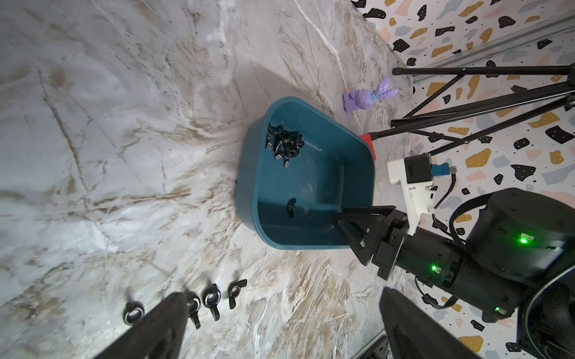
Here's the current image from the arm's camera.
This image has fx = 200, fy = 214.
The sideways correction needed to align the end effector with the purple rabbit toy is 13.8 cm to the right.
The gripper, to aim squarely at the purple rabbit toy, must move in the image up.
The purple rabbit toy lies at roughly 37.3 cm from the camera.
